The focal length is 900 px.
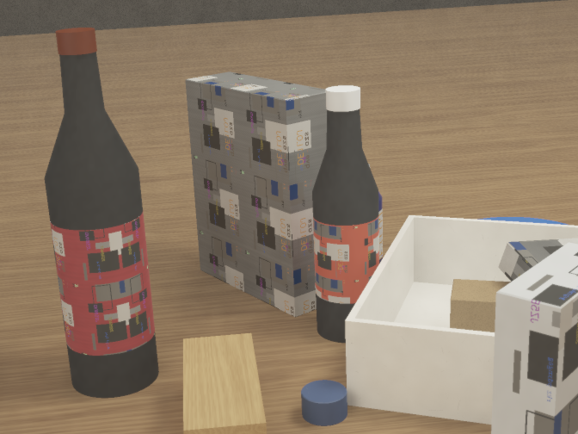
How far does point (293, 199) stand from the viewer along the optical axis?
851mm

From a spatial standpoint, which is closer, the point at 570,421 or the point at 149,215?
the point at 570,421

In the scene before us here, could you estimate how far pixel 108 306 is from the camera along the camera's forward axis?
728 millimetres

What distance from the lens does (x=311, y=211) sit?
86.9 cm

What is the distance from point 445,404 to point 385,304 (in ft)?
0.463

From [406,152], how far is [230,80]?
0.590 meters

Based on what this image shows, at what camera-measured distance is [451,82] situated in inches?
79.16

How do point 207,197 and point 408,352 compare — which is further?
point 207,197

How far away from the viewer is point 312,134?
0.848m

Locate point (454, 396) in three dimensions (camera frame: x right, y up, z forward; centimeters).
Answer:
(12.8, -13.8, 69.6)

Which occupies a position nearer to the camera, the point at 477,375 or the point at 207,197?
the point at 477,375

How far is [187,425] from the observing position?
617mm

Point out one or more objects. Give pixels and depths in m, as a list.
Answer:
- block [222, 386]: 0.667 m
- bottle [98, 236]: 0.708 m
- box [257, 183]: 0.885 m
- cylinder [324, 402]: 0.693 m

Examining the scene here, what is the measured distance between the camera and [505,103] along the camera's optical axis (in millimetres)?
1775

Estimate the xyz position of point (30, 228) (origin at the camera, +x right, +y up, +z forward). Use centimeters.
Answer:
(-34.1, -1.5, 118.0)

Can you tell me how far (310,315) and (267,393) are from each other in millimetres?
153

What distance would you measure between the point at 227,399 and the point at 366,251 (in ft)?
0.722

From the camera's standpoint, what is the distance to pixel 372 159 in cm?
142.8
